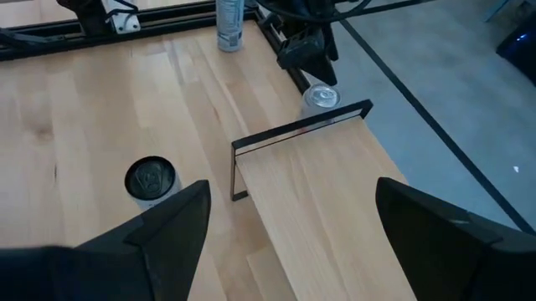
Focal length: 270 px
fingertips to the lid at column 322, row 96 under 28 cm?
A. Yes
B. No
B
